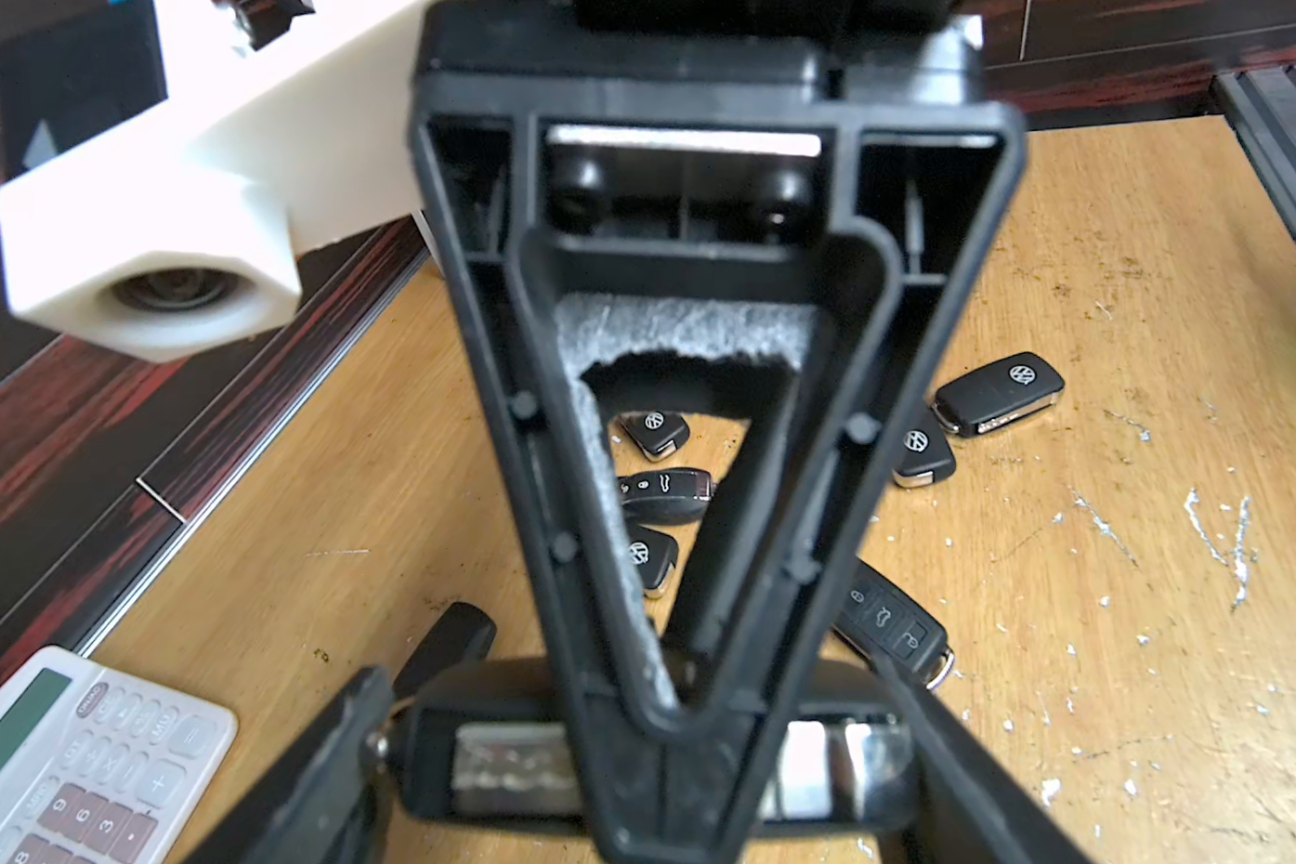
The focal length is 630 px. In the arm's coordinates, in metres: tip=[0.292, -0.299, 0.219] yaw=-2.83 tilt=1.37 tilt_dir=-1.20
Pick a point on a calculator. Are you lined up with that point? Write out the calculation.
Calculator: pixel (54, 800)
Spot straight below the gripper: (619, 694)
Gap right in the picture: about -0.359 m
Gap up in the picture: about 0.072 m (measured in the arm's xy plane; from this camera angle, the point appears below the landing spot)
Picture right, in the arm's axes = (cos(yaw), sin(yaw)) = (cos(-2.83), sin(-2.83)) = (-0.952, -0.307)
Picture up, in the arm's axes = (-sin(yaw), cos(yaw)) = (0.307, -0.952)
Move = gap right * picture right + gap up * picture up = -0.359 * (-0.952, -0.307) + 0.072 * (0.307, -0.952) = (0.364, 0.042) m
Goal = tip + move = (0.292, -0.299) + (0.364, 0.042) = (0.656, -0.257) m
Length of the move = sqrt(0.364^2 + 0.042^2) = 0.366 m
Lined up (within 0.02 m)? 0.366 >= 0.02, so no
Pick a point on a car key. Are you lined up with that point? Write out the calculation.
Car key: pixel (1008, 389)
Spot straight below the gripper: (619, 694)
Gap right in the picture: about 0.170 m
Gap up in the picture: about 0.213 m
Picture right, in the arm's axes = (cos(yaw), sin(yaw)) = (cos(-2.83), sin(-2.83)) = (-0.952, -0.307)
Picture up, in the arm's axes = (-sin(yaw), cos(yaw)) = (0.307, -0.952)
Move = gap right * picture right + gap up * picture up = 0.170 * (-0.952, -0.307) + 0.213 * (0.307, -0.952) = (-0.096, -0.255) m
Goal = tip + move = (0.292, -0.299) + (-0.096, -0.255) = (0.196, -0.554) m
Length of the move = sqrt((-0.096)^2 + (-0.255)^2) = 0.272 m
Lined up (within 0.02 m)? 0.272 >= 0.02, so no
